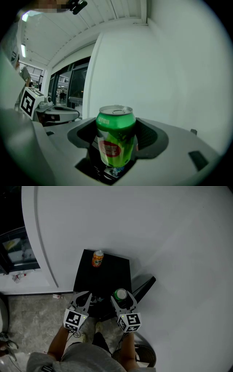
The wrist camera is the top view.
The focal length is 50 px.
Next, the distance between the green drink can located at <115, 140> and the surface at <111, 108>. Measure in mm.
About 46 mm.
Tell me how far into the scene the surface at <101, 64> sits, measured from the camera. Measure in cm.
Close to 68.7 cm.
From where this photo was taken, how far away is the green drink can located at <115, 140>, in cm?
About 6.0 cm from the camera.
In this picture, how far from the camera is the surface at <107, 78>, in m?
About 0.634 m.
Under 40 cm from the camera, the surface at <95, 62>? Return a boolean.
False
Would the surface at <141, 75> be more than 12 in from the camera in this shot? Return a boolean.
True
